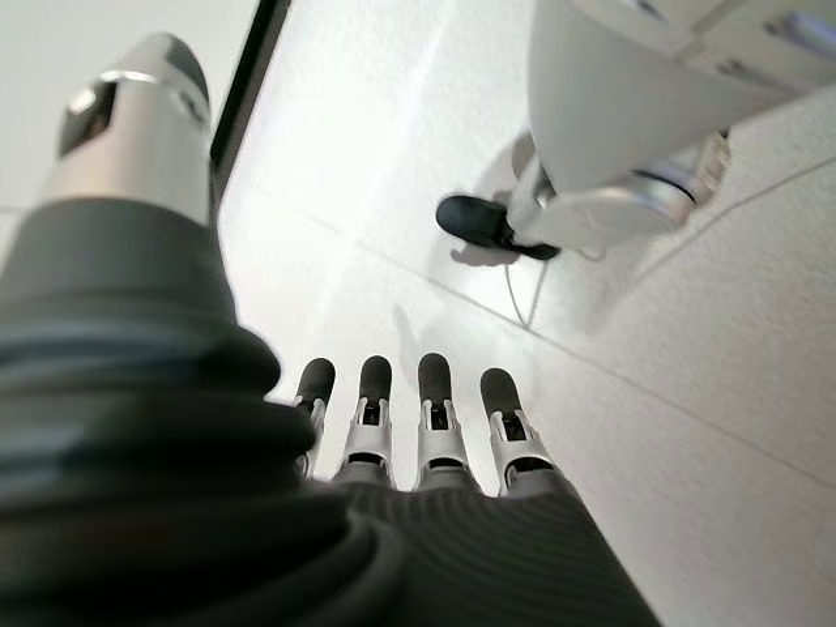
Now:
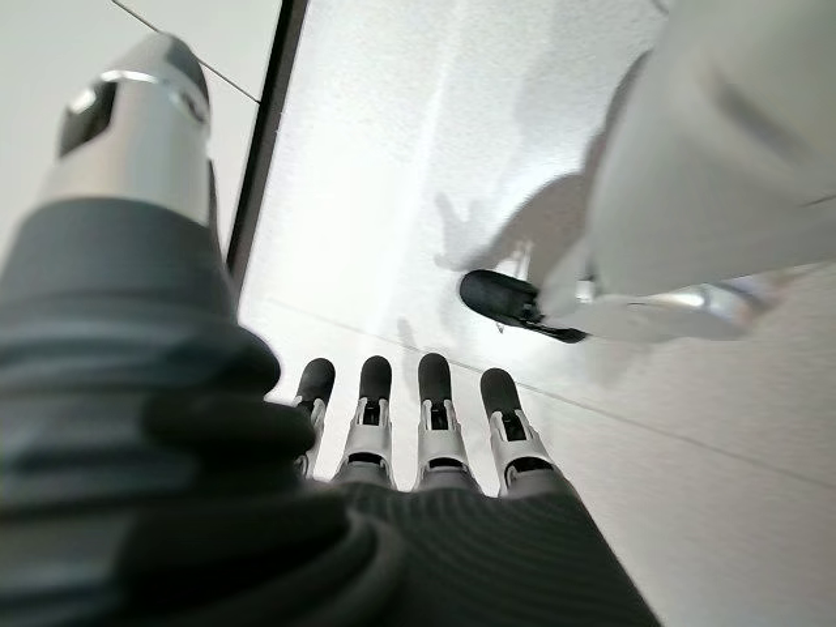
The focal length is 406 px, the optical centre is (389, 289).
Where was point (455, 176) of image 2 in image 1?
[459, 89]
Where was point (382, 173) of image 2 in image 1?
[387, 74]
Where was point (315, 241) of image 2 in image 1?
[310, 135]
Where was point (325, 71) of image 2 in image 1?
out of view
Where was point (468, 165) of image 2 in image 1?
[474, 79]
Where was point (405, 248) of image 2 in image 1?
[397, 157]
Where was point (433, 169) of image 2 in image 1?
[438, 77]
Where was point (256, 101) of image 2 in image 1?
out of view
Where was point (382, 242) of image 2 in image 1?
[375, 147]
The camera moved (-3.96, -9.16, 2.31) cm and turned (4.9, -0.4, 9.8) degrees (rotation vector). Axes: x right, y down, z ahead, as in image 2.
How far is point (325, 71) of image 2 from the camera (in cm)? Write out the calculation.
Same point in image 1: out of view, so can't triangulate
Depth ≈ 66.7 cm
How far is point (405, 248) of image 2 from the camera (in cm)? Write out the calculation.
Same point in image 1: (397, 157)
Lens distortion: small
With the camera's turn undone = (397, 157) rotated by (-4.9, 0.4, -9.8) degrees = (380, 195)
Shift in y = 195 - 248 = -53 px
Pixels from centre = 195 - 289 = -94 px
Depth = (focal length · move down - pixels from centre · move ahead) / shift = (406 · (-9.16) - (-94) · 2.31) / (-53) = (-3718.96 - (-217.14)) / (-53) = -3501.82 / (-53) = 66.1 cm
